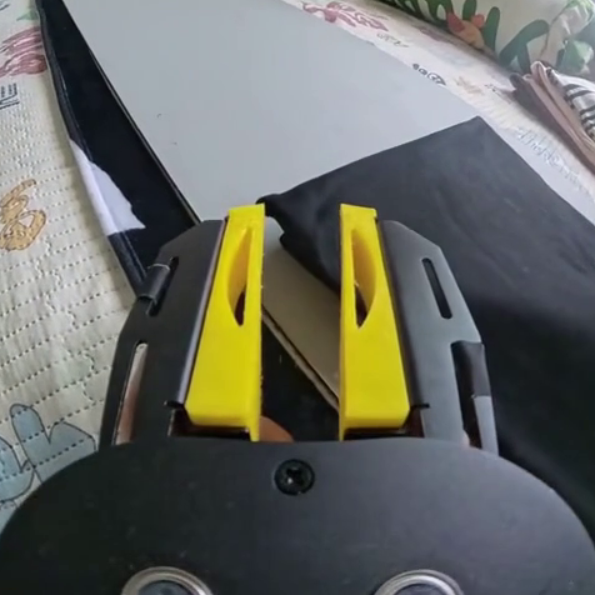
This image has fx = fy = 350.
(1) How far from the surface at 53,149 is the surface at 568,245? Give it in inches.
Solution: 25.1
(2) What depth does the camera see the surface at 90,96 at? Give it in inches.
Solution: 14.3
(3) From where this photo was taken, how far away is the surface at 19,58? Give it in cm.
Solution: 40.5
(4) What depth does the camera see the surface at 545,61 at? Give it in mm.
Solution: 874
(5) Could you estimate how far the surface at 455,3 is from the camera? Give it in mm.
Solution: 978
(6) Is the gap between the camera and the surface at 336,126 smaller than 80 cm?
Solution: yes
